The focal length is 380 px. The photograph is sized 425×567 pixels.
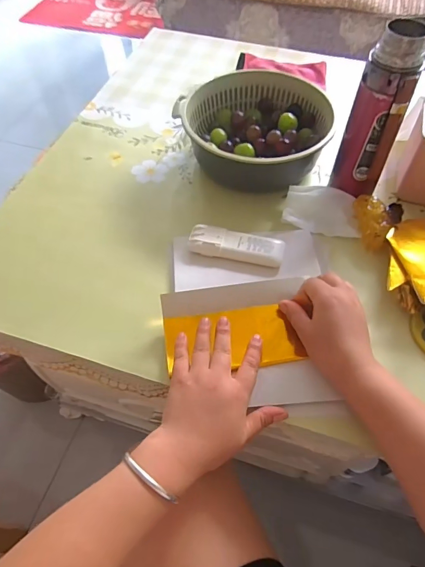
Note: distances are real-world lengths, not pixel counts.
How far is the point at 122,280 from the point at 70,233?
0.349 feet

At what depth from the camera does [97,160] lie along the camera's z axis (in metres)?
0.64

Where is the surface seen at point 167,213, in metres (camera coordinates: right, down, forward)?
(-0.065, -0.100, 0.578)

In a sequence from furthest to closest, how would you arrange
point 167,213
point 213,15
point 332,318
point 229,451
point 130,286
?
point 213,15 → point 167,213 → point 130,286 → point 332,318 → point 229,451

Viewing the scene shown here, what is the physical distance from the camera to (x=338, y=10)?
1.14 m

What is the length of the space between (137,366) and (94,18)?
2345 millimetres

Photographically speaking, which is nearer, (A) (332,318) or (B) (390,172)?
(A) (332,318)

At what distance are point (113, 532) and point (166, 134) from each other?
0.60 m

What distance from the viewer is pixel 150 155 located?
2.155 ft

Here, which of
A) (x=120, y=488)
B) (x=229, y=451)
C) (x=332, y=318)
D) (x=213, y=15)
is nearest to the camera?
(x=120, y=488)

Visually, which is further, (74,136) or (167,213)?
(74,136)

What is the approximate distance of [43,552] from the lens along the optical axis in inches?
10.40

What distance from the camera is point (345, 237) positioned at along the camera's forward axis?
1.776ft

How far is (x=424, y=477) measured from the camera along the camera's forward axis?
31.5 cm

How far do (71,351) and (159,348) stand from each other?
0.10 m

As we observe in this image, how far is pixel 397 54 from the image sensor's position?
0.44 meters

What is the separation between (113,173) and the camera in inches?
24.53

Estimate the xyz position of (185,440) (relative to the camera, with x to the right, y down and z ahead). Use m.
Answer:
(-0.025, 0.145, 0.343)

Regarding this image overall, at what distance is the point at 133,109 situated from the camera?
737 millimetres

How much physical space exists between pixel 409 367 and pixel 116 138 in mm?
574

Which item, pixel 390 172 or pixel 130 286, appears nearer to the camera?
pixel 130 286

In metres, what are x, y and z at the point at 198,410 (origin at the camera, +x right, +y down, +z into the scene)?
(-0.013, 0.121, 0.357)

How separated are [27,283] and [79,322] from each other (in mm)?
86
